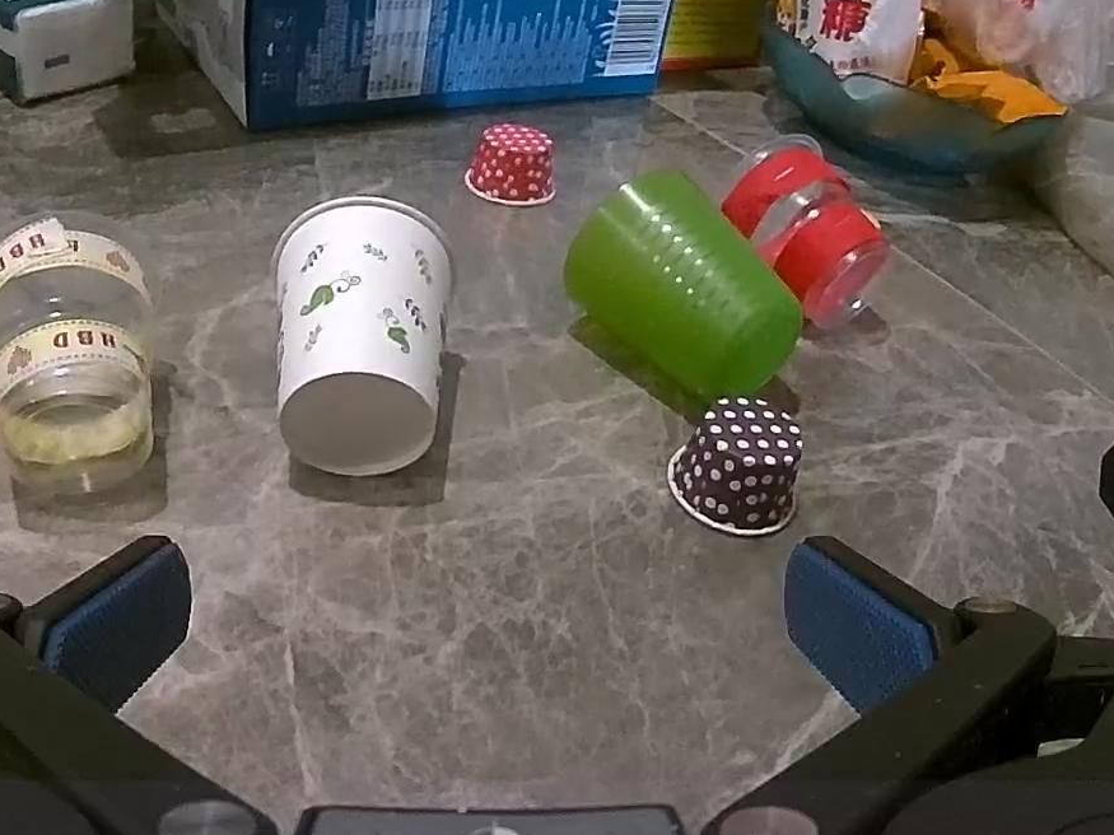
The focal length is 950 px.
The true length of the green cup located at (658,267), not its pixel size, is 3.7 inches.
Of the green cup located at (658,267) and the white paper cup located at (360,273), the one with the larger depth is the green cup.
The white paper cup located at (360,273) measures 2.1 inches across.
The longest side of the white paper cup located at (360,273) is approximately 3.8 inches.
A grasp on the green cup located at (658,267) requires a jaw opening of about 2.4 inches.
